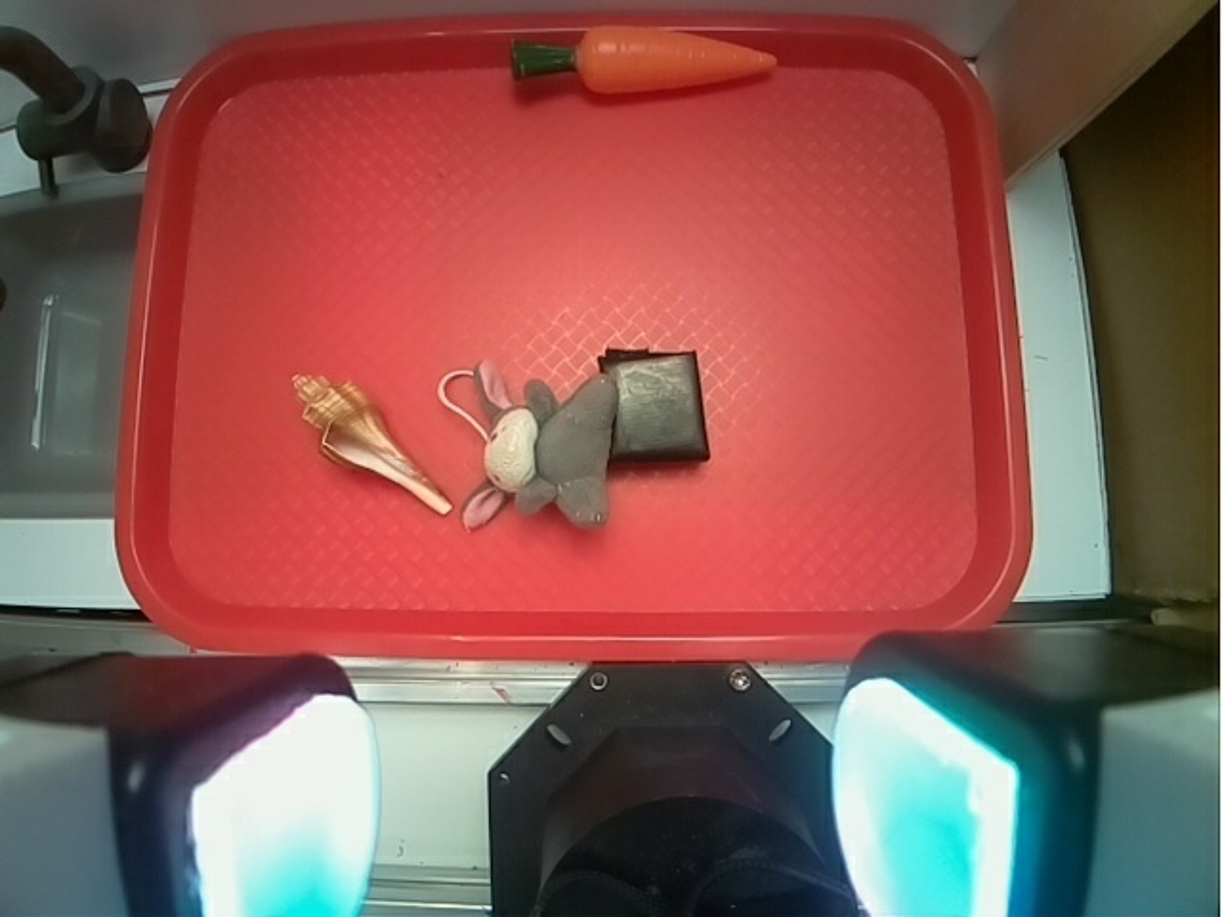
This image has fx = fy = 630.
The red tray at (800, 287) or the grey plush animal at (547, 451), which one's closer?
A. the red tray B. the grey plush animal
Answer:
B
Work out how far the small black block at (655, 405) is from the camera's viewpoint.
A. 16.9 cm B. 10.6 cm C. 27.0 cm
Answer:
C
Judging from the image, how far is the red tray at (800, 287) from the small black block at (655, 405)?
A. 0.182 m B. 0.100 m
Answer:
B
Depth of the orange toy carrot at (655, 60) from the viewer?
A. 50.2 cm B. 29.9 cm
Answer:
B
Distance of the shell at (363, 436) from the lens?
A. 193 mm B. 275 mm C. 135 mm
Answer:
B
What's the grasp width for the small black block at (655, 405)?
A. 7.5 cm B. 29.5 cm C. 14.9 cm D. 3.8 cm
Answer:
D
